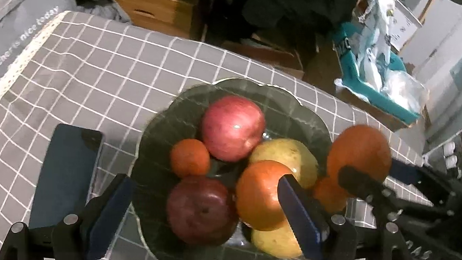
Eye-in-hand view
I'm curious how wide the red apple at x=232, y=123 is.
6.9 centimeters.
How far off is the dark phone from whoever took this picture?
20.2 centimeters.
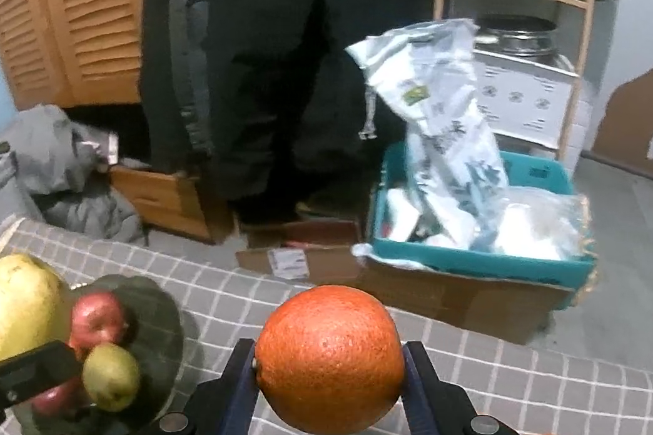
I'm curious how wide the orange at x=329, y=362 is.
4.0 centimeters.
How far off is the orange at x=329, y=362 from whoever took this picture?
9.5 centimeters.
